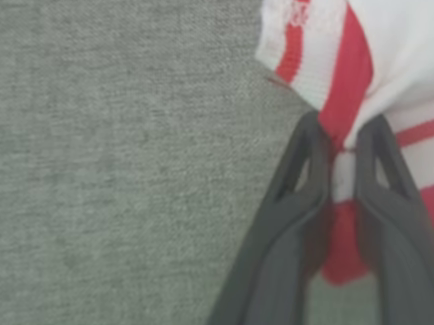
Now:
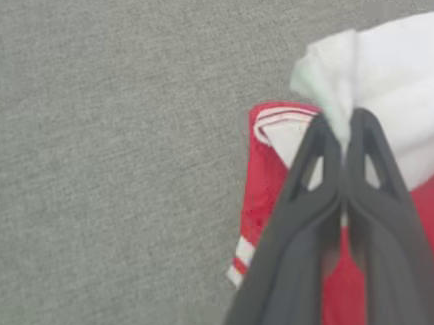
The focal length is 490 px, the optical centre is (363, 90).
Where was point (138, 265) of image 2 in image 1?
out of view
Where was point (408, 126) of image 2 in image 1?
moved
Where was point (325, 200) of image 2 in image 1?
on the gripper
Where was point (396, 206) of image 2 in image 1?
on the gripper
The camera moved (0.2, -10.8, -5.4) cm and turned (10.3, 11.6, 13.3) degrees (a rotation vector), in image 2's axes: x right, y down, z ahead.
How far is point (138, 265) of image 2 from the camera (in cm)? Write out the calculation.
In image 1: out of view, so can't triangulate
Estimated depth ≈ 20.0 cm
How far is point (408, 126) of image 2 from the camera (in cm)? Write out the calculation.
In image 1: it moved, so can't triangulate
Estimated depth ≈ 11.9 cm
